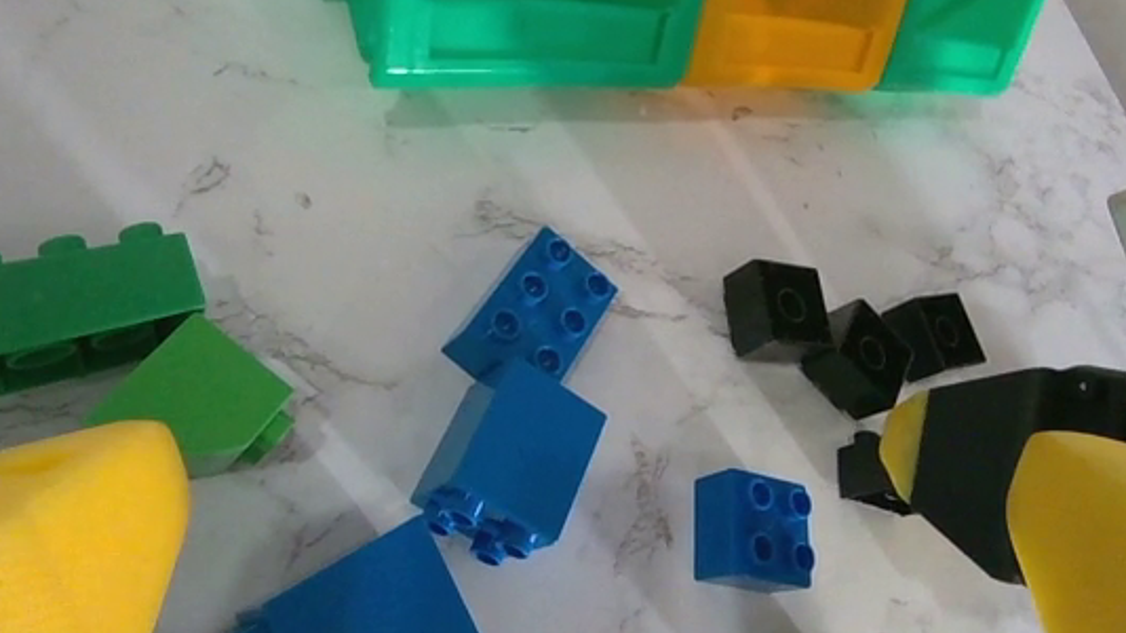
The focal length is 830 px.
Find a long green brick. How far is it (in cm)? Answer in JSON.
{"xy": [5, 328], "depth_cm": 16.4}
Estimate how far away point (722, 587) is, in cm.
25.8
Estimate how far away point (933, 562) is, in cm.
31.0
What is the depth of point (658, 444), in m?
0.270
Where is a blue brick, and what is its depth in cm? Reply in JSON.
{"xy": [753, 545], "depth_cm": 24.7}
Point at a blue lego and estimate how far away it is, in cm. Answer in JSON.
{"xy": [505, 471], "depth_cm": 20.5}
